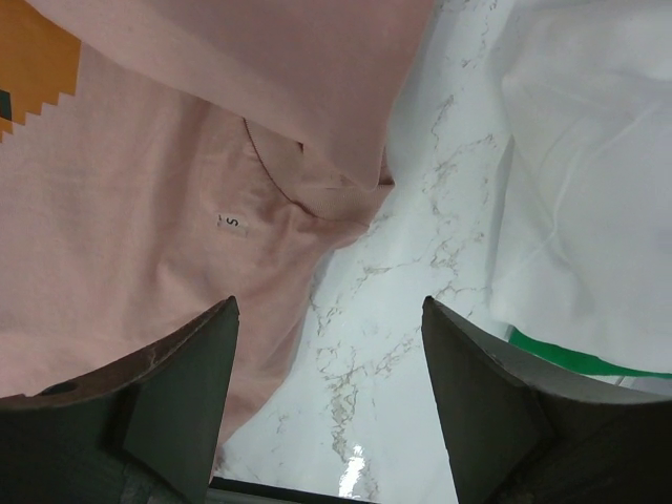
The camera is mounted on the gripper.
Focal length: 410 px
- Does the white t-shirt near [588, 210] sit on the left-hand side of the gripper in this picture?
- no
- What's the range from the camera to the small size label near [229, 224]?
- 0.230 metres
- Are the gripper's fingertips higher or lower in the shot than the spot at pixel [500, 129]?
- lower
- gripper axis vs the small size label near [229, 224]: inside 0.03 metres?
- no
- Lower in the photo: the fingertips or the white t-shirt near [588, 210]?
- the fingertips
